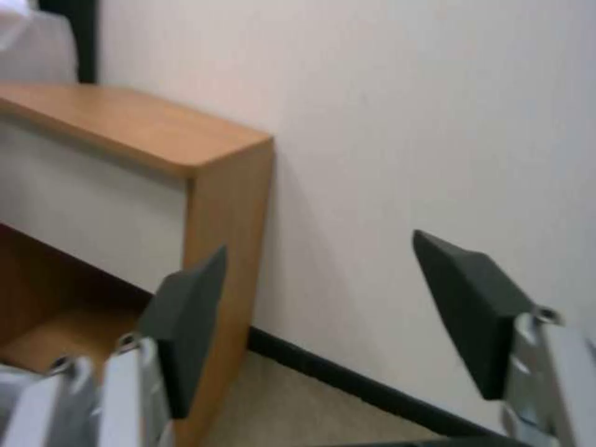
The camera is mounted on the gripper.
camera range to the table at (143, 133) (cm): 44.3
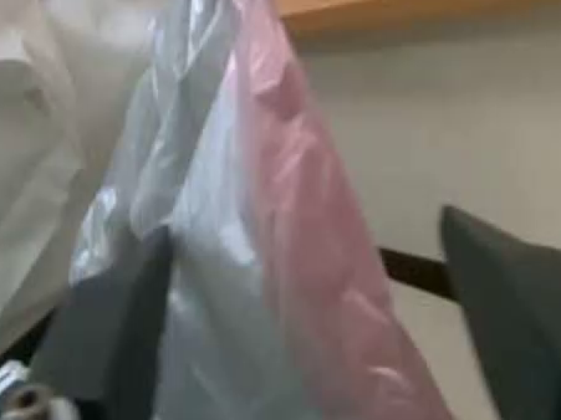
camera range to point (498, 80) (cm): 33.3
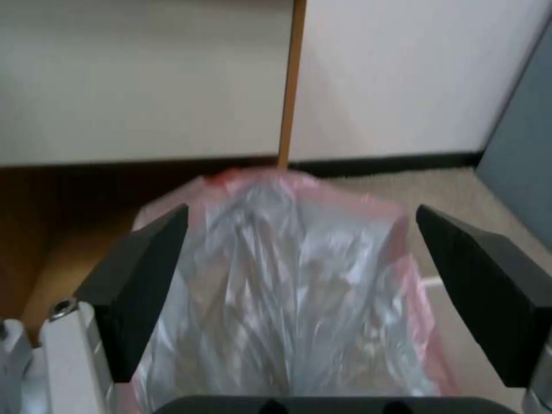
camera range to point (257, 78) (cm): 30.0
